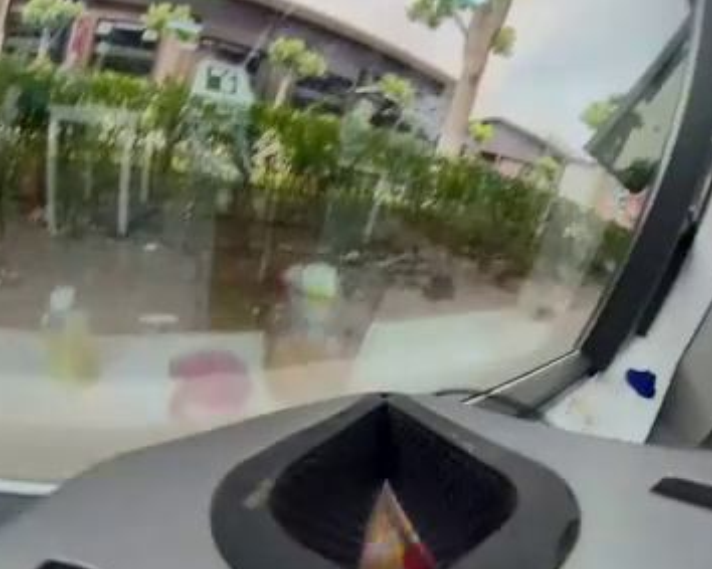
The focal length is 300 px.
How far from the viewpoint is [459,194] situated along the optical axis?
0.47 m

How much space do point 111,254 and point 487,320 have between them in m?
0.70

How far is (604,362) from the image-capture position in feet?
2.56

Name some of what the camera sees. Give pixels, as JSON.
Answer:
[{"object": "wide window", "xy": [232, 41]}]

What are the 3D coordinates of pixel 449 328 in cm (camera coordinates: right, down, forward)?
(19.7, 9.6, 62.5)

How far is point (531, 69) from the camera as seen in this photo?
0.39 meters

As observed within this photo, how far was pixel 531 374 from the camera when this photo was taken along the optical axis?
685 millimetres

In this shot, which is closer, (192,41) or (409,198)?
(192,41)

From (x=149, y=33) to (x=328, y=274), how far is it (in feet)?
1.25

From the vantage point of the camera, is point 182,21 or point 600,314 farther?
point 600,314

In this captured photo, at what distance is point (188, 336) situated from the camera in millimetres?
427

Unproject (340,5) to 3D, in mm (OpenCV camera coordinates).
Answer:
(-23, -322, 268)

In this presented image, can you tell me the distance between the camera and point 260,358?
0.49m

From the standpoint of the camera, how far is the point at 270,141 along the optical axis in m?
0.34

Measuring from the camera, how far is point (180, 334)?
0.42 metres

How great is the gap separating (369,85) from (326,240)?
0.719ft

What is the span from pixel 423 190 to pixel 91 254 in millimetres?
471

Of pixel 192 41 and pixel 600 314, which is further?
pixel 600 314
